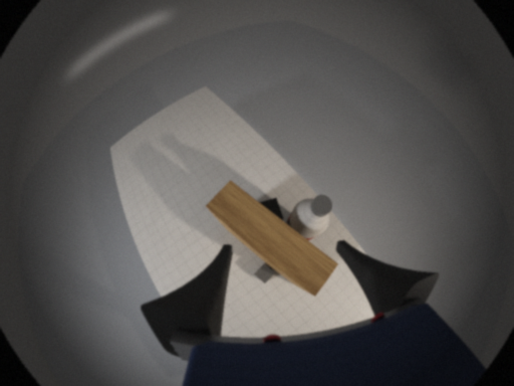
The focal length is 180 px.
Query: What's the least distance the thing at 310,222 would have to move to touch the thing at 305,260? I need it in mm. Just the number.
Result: 10
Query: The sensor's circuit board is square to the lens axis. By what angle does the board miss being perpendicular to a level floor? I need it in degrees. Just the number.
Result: 67
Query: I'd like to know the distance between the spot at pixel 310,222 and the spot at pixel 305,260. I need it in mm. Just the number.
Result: 60
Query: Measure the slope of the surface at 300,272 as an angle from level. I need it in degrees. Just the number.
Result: 0
